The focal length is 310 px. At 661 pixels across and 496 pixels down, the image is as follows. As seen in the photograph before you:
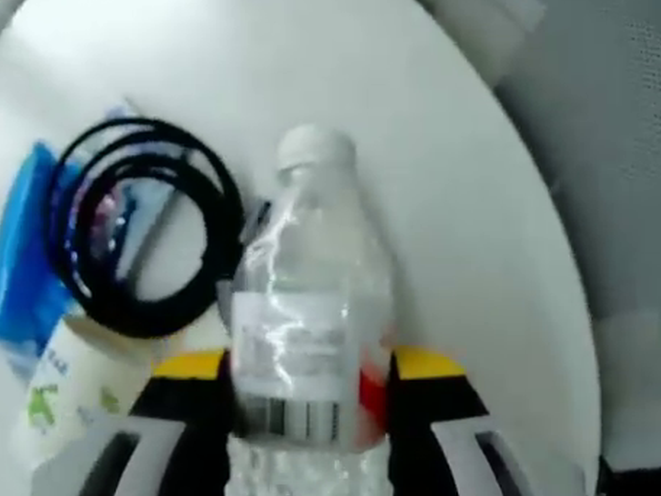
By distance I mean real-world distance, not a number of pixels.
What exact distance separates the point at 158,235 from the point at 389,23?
0.21 m

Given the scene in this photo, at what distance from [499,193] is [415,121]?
6.0 centimetres

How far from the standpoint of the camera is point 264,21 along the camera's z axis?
0.608 ft

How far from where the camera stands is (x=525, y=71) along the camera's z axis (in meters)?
0.16

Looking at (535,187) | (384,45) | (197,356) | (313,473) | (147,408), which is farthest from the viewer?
(384,45)

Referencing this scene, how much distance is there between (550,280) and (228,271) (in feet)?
0.52

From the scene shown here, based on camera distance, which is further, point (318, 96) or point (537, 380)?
point (318, 96)

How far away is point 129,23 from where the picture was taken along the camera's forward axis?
21.1 centimetres

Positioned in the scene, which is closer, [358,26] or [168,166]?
[168,166]

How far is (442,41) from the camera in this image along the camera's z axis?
0.556ft

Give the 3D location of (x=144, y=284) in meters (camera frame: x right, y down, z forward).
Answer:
(-0.098, 0.022, 0.142)

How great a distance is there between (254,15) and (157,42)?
0.09 meters

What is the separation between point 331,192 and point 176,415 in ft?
0.29

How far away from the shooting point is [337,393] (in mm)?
80

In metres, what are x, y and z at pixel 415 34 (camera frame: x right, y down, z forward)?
(0.063, -0.147, 0.172)

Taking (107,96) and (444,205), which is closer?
(444,205)

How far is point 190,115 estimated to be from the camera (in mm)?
167

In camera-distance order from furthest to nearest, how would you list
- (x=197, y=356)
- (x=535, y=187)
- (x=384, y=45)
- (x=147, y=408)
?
(x=384, y=45), (x=535, y=187), (x=197, y=356), (x=147, y=408)

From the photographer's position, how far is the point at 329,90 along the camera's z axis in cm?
16.3

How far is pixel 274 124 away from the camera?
0.16 meters

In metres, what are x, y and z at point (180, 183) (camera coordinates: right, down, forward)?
(-0.070, -0.029, 0.130)

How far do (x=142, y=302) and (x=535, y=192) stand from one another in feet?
0.70

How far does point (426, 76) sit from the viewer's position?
0.532 feet
